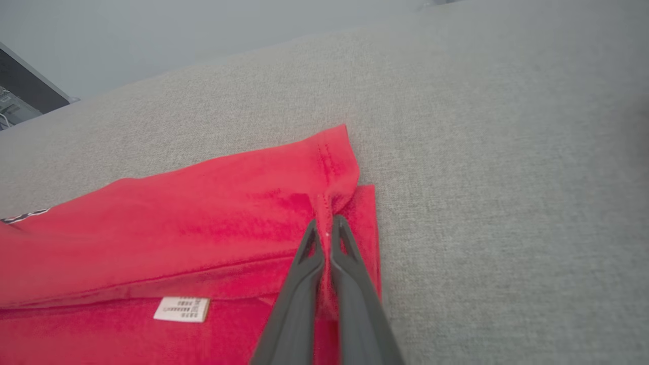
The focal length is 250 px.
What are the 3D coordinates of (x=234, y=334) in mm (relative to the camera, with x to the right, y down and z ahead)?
(-38, 55, 105)

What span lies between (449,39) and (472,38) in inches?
0.62

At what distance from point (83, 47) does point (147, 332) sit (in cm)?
75.8

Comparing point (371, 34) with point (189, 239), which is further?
point (371, 34)

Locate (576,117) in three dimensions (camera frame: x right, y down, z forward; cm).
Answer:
(13.2, -4.5, 12.6)

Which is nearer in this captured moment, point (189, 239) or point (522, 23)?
point (189, 239)

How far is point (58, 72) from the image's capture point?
1.961ft

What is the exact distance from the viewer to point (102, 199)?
6.45 inches

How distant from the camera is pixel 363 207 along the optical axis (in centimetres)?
12.5

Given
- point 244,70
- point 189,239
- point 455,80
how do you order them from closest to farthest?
point 189,239 → point 455,80 → point 244,70

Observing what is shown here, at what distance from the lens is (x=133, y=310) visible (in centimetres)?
12.2

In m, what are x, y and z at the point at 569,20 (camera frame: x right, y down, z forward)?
(0.174, -0.130, 0.165)

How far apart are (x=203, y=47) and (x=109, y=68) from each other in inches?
10.37

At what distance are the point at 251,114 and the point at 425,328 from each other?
0.181m

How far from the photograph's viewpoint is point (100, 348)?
0.383 feet

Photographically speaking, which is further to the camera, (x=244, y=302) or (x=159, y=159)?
(x=159, y=159)

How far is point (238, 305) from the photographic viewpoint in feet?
0.364

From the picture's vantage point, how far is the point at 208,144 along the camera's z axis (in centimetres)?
18.7

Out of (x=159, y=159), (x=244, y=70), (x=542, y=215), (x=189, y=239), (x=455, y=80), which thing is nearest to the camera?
(x=542, y=215)

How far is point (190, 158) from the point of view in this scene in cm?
18.4

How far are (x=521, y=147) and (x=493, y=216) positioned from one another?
0.144 feet

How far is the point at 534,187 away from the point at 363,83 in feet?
0.404

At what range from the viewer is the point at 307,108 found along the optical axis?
0.179 meters
